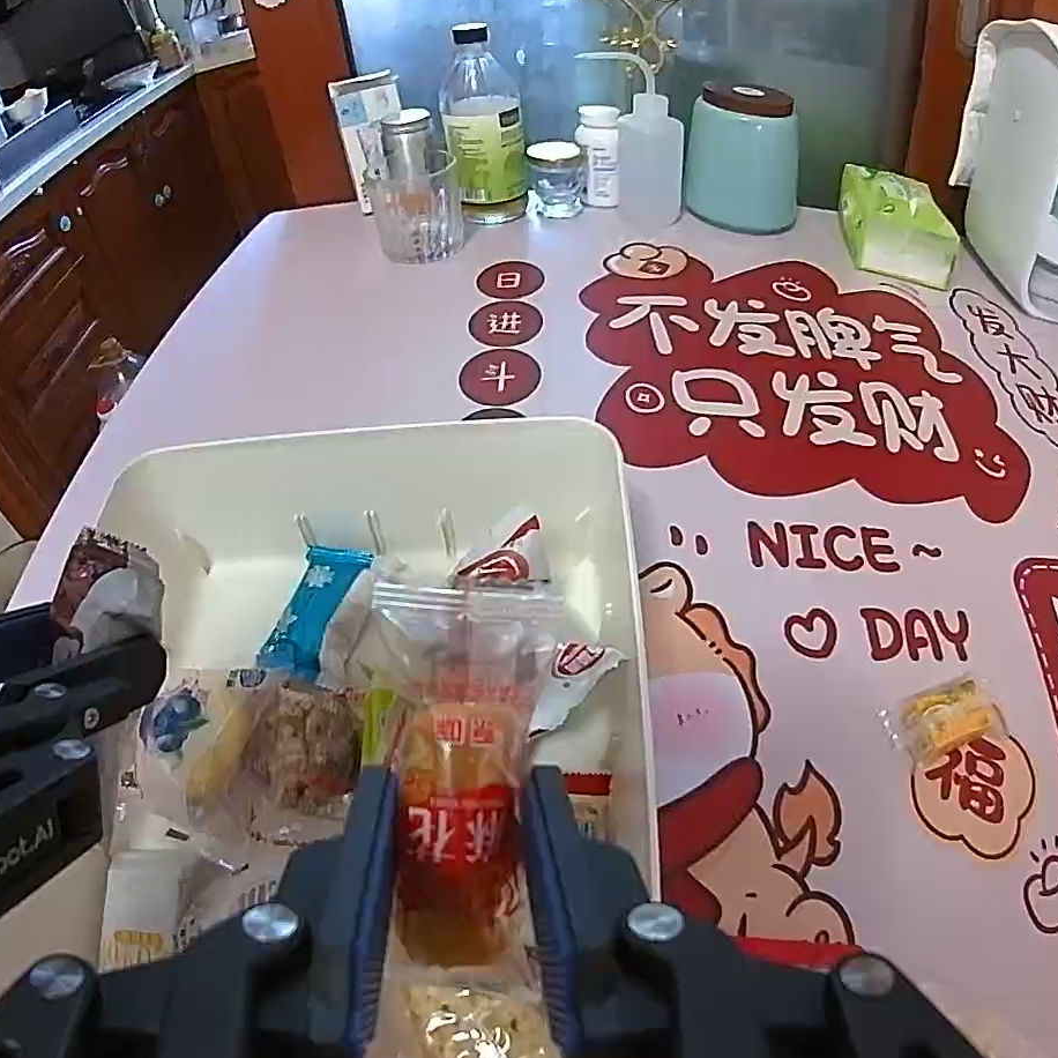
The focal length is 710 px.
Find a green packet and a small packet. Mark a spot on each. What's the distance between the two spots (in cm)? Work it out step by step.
Green packet: pixel (894, 228), depth ~ 46.6 cm
Small packet: pixel (311, 645), depth ~ 32.5 cm
Offset across the image ~ 56.9 cm
Depth offset = 46.6 - 32.5 = 14.1 cm
Straight-line distance = sqrt(offset across the image**2 + depth offset**2) = sqrt(56.9**2 + 14.1**2) = 58.6 cm
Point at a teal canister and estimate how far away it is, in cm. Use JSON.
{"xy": [746, 134], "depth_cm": 47.5}
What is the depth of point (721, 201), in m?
0.538
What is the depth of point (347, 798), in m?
0.277
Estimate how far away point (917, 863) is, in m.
0.249
